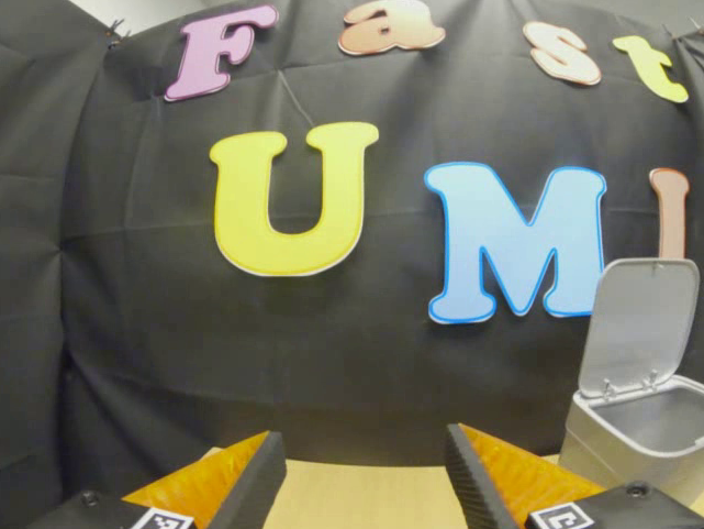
Camera-to-surface at <87, 241> range (cm)? Roughly is fine. Answer: The surface at <87, 241> sits 82 cm from the camera.
which one closer to camera, the surface at <149, 107> or the surface at <555, 155>? Answer: Of the surface at <149, 107> and the surface at <555, 155>, the camera is closer to the surface at <555, 155>.
How far from the camera would you say the surface at <255, 26> is (cm)? Roughly is fine. Answer: In camera coordinates, the surface at <255, 26> has a depth of 83 cm.
The surface at <309, 360> and the surface at <612, 328>: which is further from the camera? Answer: Of the surface at <309, 360> and the surface at <612, 328>, the one sitting further away is the surface at <309, 360>.
What is the depth value of the surface at <431, 113> (cm)? Roughly is fine. Answer: Looking through the camera, the surface at <431, 113> is about 75 cm away.
The surface at <87, 241> from the surface at <612, 328>, distance (cm)? Roughly is fine. Answer: The surface at <612, 328> lies at a distance from the surface at <87, 241> of about 121 cm.
Tell me the distance between the surface at <309, 360> and the surface at <255, 26>. Answer in cm. Roughly is fine. Answer: The actual distance between the surface at <309, 360> and the surface at <255, 26> is close to 111 cm.
